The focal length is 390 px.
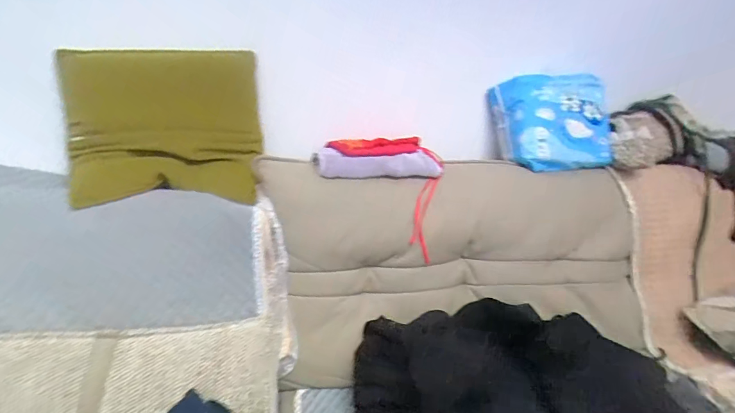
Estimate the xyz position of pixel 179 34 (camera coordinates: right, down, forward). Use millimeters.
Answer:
(-511, -468, 1055)

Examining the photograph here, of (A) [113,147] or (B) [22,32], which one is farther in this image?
(B) [22,32]

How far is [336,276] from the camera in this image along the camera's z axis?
0.919 meters

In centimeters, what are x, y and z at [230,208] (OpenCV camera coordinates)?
(-30.4, 0.4, 86.1)

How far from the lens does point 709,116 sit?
1.319 m

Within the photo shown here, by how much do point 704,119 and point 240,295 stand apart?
1.581 metres

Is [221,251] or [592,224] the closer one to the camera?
[221,251]

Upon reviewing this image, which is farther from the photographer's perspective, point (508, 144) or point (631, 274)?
point (508, 144)

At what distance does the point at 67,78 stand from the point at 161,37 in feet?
1.012

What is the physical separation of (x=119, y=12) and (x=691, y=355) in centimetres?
177.3

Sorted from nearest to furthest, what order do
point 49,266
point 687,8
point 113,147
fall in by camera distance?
point 49,266 → point 113,147 → point 687,8

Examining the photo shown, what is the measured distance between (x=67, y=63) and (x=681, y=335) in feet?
5.463

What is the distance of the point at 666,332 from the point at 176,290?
49.16 inches

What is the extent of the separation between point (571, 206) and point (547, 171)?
0.123m

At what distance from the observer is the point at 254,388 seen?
76.6 cm

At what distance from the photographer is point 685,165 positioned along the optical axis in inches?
49.24

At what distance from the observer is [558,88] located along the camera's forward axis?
3.792 feet

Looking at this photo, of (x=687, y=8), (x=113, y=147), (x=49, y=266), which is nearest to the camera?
(x=49, y=266)

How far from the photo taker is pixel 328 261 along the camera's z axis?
91.6 cm

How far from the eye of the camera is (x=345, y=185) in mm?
957

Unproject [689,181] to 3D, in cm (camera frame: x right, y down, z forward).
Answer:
(103.0, -7.9, 124.1)

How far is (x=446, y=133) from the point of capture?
1.374 m

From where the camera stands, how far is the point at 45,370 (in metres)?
0.662
